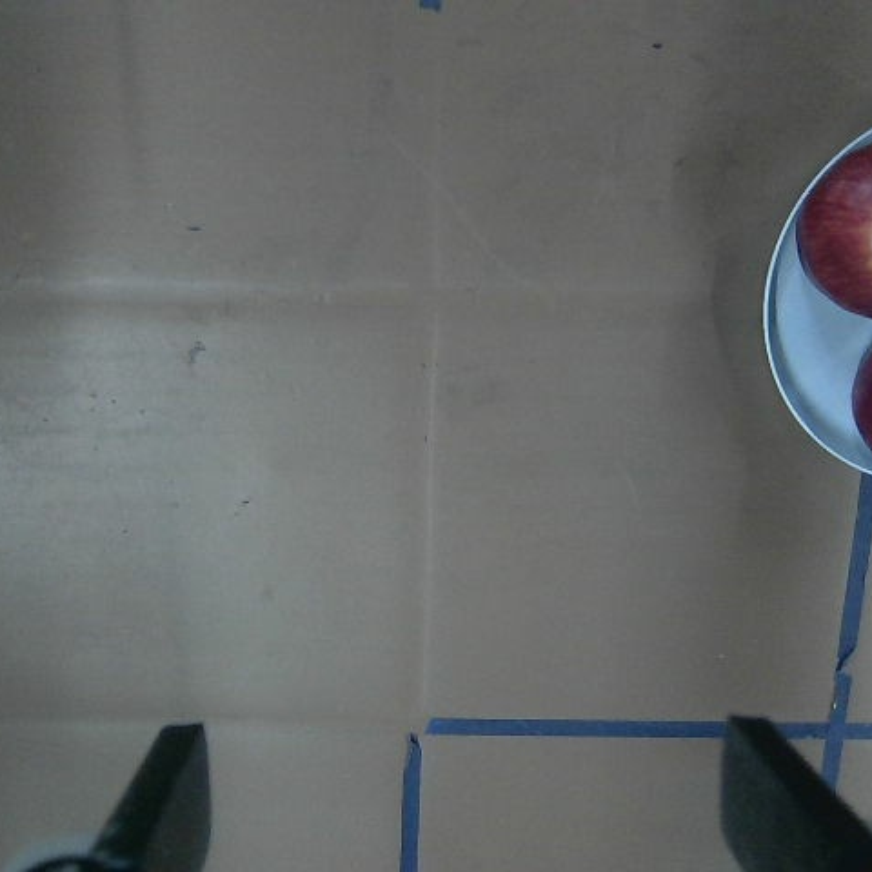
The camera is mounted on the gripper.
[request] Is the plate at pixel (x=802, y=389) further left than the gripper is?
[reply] no
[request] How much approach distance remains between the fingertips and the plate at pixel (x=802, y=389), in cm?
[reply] 26.6 cm
